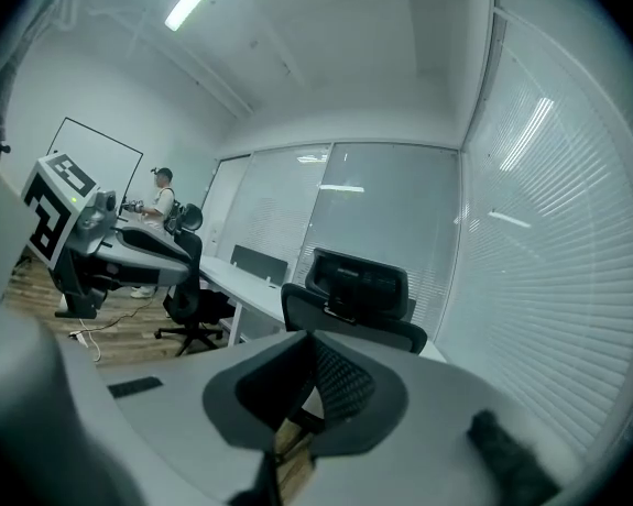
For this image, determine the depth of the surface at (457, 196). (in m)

1.12 meters

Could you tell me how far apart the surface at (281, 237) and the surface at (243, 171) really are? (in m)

1.37 meters

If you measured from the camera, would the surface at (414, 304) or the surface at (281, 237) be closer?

the surface at (414, 304)

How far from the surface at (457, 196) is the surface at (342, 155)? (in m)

1.17 meters

